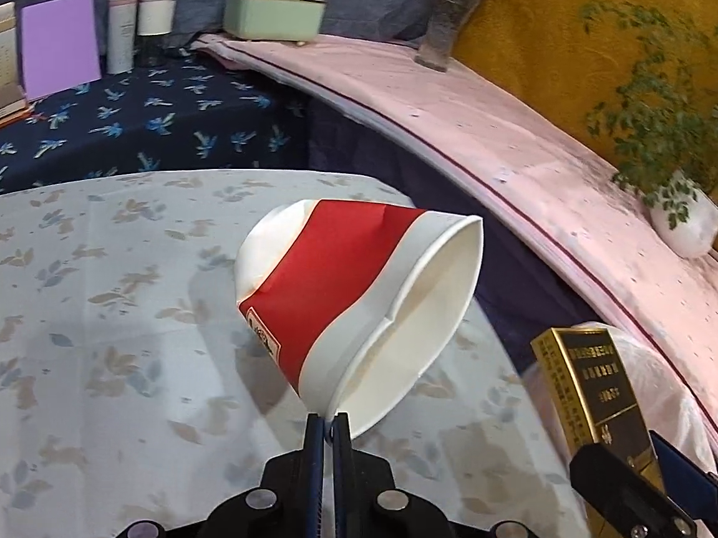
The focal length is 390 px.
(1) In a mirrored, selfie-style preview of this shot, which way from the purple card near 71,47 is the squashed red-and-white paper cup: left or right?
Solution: Left.
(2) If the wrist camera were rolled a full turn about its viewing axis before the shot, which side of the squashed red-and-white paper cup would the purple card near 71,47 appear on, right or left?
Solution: Left.
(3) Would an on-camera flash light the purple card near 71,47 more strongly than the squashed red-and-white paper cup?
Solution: No.
